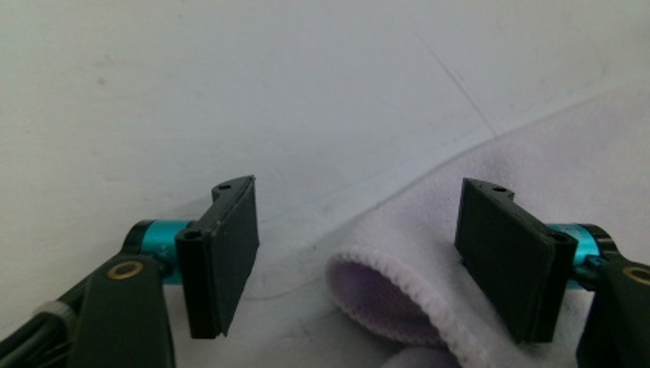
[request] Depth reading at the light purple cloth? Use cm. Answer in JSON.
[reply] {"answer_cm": 8.2}
